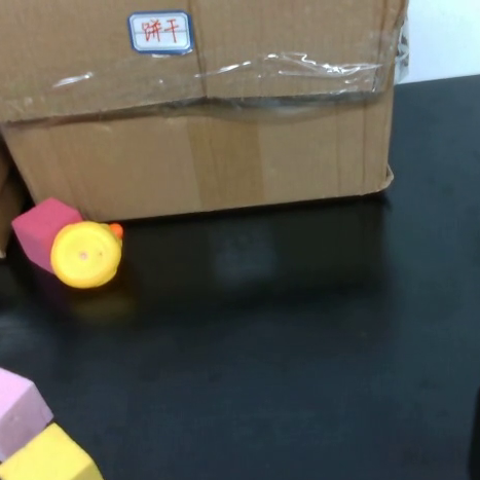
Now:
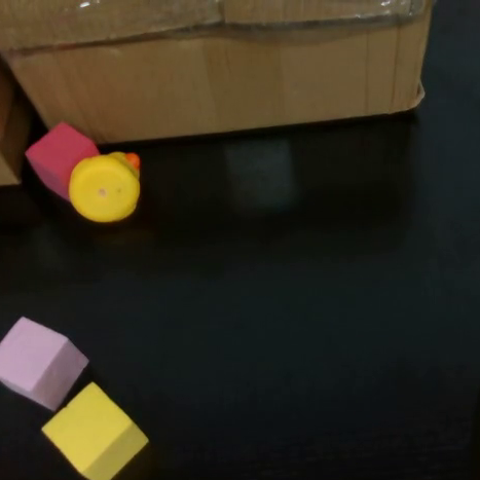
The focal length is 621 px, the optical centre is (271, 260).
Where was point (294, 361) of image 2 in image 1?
[269, 411]
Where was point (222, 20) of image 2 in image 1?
[204, 95]
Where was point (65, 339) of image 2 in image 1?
[29, 383]
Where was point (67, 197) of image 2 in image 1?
[48, 266]
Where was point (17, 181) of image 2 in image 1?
[2, 254]
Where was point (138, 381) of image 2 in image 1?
[103, 434]
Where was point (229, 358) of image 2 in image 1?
[201, 409]
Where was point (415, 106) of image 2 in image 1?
[385, 188]
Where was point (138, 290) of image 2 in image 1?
[111, 348]
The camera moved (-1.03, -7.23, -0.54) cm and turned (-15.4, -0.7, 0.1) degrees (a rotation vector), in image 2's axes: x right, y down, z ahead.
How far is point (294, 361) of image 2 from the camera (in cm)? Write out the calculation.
Same point in image 1: (269, 411)
Lens distortion: small
Without the rotation = (269, 411) rotated by (15.4, 0.7, -0.1) degrees = (277, 241)
Disparity in y = 241 - 361 = -120 px
Pixels from centre = 241 - 260 = -19 px
Depth = (focal length * move down - pixels from centre * move ahead) / disparity = (621 * (-7.23) - (-19) * (-0.54)) / (-120) = (-4489.83 - 10.26) / (-120) = -4500.09 / (-120) = 37.5 cm
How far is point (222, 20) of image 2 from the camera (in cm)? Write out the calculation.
Same point in image 1: (204, 95)
Lens distortion: small
Without the rotation = (204, 95) rotated by (15.4, 0.7, -0.1) degrees = (204, -102)
Disparity in y = -102 - 20 = -122 px
Pixels from centre = -102 - 260 = -362 px
Depth = (focal length * move down - pixels from centre * move ahead) / disparity = (621 * (-7.23) - (-362) * (-0.54)) / (-122) = (-4489.83 - 195.48) / (-122) = -4685.31 / (-122) = 38.4 cm
